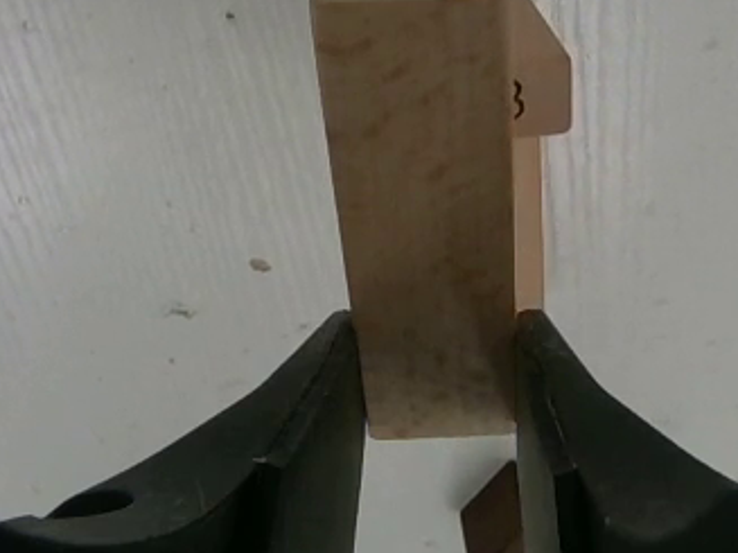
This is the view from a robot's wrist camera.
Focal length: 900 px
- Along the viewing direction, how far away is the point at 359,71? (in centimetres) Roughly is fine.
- Somewhere near 11 centimeters.
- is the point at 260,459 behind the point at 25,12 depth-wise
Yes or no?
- no
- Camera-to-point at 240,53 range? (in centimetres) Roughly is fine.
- Maybe 22 centimeters.
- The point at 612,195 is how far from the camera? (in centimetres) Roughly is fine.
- 24 centimeters from the camera.
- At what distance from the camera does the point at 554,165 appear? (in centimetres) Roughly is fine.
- That's 24 centimeters.
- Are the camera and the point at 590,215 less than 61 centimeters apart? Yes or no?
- yes
